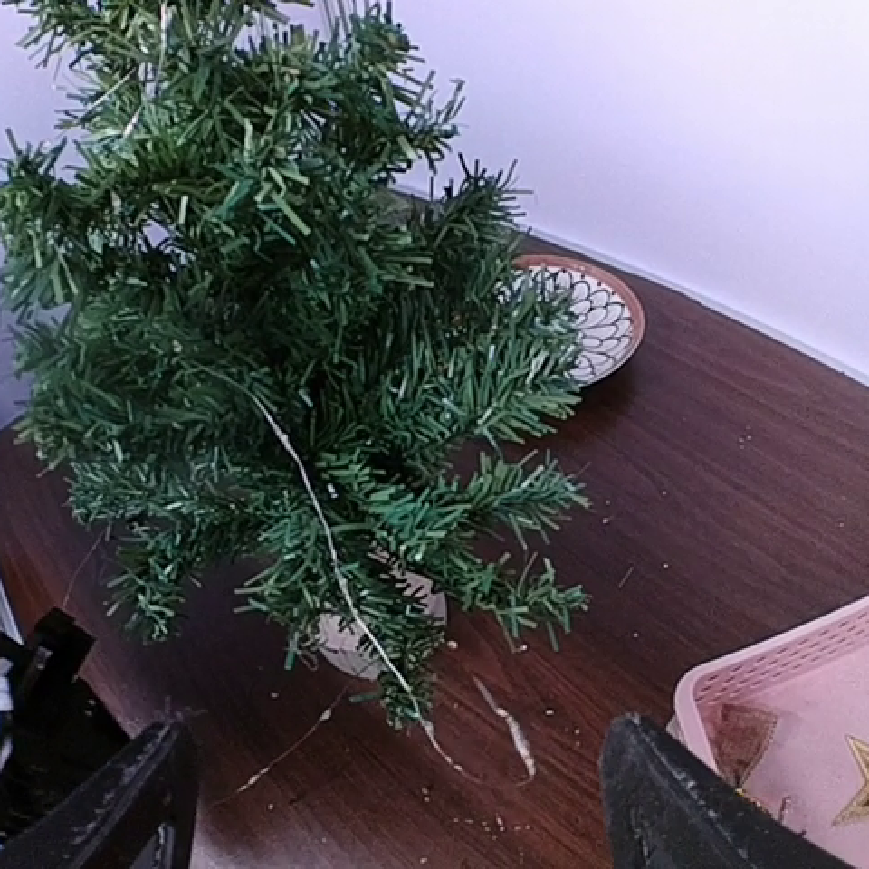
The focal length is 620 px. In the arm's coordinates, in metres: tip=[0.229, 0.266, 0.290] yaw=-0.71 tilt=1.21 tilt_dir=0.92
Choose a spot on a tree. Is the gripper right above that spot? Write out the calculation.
Tree: pixel (267, 344)
Where the gripper would land: below the image
Offset right in the image ≈ -0.049 m
Offset up in the image ≈ 0.148 m
Image right, in the arm's axes = (cos(yaw), sin(yaw)) = (cos(-0.71), sin(-0.71)) = (0.758, -0.652)
Image up, in the arm's axes = (-sin(yaw), cos(yaw)) = (0.652, 0.758)
Move = offset right × image right + offset up × image up = -0.049 × (0.758, -0.652) + 0.148 × (0.652, 0.758) = (0.059, 0.144) m
New position = tip + move = (0.229, 0.266) + (0.059, 0.144) = (0.288, 0.410) m
Length of the move = √(0.059² + 0.144²) = 0.156 m
Lined up (within 0.02 m)? 0.156 ≥ 0.02, so no
